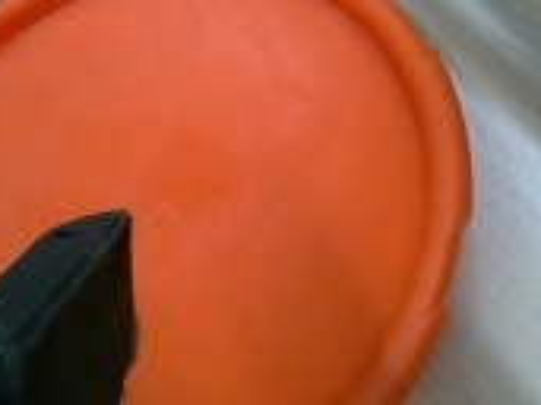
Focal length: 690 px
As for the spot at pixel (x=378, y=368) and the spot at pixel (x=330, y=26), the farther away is the spot at pixel (x=330, y=26).
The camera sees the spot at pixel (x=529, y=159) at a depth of 6.0 inches.
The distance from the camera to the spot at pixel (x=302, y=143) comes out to 6.4 inches.
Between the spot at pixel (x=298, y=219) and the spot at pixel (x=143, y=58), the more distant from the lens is the spot at pixel (x=143, y=58).
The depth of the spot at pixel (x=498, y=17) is 6.7 inches.
